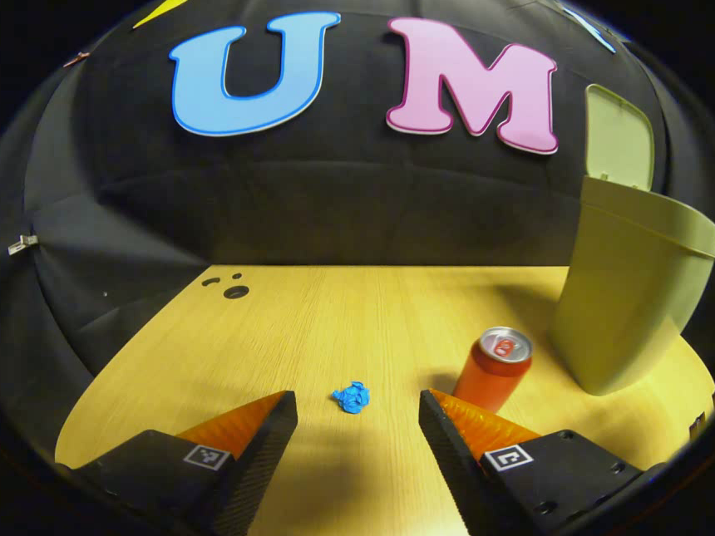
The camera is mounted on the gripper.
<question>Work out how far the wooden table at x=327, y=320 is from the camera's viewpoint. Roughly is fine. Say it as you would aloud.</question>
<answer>forty-one centimetres</answer>
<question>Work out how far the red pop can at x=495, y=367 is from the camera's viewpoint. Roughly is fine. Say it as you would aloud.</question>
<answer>twenty centimetres</answer>
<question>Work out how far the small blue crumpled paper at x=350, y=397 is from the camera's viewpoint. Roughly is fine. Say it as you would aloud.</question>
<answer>twenty-six centimetres</answer>
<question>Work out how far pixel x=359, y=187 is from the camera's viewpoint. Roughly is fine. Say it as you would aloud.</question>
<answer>forty-eight centimetres</answer>
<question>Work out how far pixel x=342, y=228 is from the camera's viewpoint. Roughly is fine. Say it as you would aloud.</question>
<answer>fifty-three centimetres</answer>
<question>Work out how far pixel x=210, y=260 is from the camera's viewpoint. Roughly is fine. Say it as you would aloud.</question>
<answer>fifty-seven centimetres</answer>
